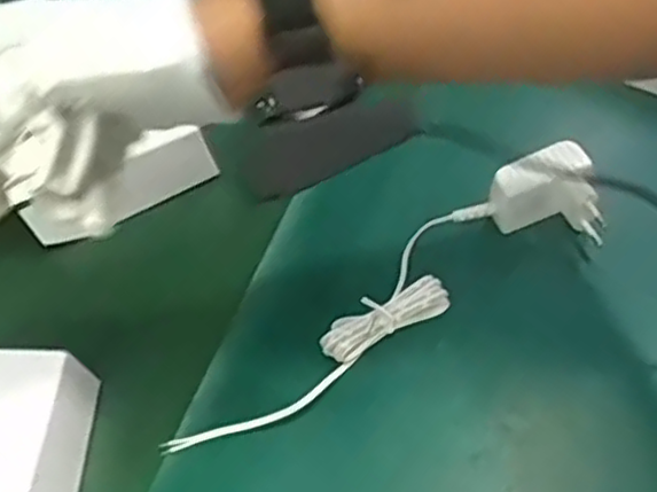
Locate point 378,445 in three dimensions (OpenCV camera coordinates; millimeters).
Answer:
(27, 105, 415)

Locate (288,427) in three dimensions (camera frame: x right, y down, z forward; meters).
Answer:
(-0.021, 0.097, 0.426)

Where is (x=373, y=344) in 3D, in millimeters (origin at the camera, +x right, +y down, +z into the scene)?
(25, 55, 441)

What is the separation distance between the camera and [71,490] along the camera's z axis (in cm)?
41.8

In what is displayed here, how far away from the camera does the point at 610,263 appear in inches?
17.85

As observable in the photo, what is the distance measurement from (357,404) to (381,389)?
0.01 metres

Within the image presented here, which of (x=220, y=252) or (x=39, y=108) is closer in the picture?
(x=39, y=108)

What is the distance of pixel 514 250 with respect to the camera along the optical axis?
0.47 metres

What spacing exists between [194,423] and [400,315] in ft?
0.41

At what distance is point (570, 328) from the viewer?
1.438ft

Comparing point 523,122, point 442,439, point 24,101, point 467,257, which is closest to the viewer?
point 24,101

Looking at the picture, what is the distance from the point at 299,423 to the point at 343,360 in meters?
0.04

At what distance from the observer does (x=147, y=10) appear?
321mm

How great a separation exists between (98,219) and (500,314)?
22.5 centimetres

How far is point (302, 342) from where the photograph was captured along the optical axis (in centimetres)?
44.4

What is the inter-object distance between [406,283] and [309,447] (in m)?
0.11

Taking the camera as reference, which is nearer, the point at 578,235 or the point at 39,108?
the point at 39,108

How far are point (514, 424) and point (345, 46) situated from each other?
0.22 metres

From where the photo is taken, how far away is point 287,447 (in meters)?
0.42

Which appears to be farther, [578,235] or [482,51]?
[578,235]

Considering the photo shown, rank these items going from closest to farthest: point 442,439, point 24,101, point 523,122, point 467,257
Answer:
1. point 24,101
2. point 442,439
3. point 467,257
4. point 523,122

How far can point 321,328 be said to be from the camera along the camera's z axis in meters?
0.45

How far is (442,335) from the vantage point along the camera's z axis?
442 millimetres
